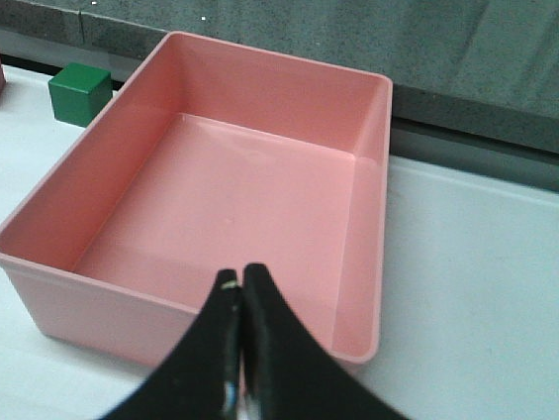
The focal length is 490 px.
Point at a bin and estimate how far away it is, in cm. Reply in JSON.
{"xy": [173, 312], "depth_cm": 28.1}
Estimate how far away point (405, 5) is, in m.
0.675
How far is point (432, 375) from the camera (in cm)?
37.6
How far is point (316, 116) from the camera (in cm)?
54.2
